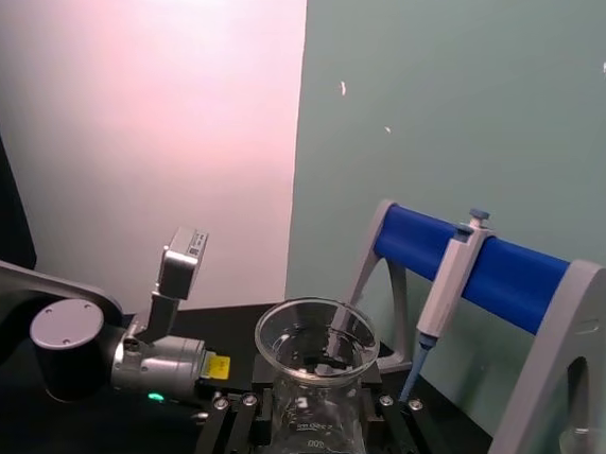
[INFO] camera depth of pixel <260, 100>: 39.8 in
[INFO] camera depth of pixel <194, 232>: 12.3 in
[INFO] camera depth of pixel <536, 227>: 18.7 in
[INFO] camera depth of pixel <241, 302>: 45.2 in
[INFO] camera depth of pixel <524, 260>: 15.2 in
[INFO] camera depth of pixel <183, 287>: 11.8 in
